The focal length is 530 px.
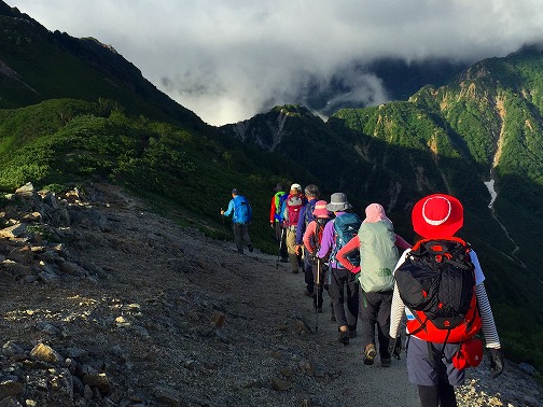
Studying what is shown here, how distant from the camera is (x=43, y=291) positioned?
10131 mm

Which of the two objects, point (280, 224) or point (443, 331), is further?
point (280, 224)

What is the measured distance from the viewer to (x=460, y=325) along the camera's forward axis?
19.2 feet

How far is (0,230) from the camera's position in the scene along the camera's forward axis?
478 inches

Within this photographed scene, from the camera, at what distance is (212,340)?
1016 centimetres

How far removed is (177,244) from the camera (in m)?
18.3

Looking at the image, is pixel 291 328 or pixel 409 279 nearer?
pixel 409 279

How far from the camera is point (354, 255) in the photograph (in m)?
10.0

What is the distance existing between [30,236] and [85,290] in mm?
2664

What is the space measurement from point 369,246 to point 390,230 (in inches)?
16.6

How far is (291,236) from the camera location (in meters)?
17.8

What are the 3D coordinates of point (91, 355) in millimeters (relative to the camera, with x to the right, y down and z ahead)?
(-2518, 2125, 7363)

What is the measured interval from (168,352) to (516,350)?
10692mm

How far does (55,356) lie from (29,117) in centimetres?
4573

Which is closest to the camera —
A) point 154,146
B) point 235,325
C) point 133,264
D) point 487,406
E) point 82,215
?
point 487,406

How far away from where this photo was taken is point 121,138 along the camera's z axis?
4014cm

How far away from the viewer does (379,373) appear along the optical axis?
9.96 metres

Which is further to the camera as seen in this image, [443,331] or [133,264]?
[133,264]

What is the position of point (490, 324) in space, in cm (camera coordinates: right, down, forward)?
(239, 132, 607)

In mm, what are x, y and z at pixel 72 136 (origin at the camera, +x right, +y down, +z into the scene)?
(-14052, -4749, 36716)

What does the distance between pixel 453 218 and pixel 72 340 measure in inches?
215

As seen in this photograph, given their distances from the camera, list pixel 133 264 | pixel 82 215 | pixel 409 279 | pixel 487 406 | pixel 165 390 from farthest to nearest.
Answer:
pixel 82 215 → pixel 133 264 → pixel 487 406 → pixel 165 390 → pixel 409 279

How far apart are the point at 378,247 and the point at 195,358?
3.54 m
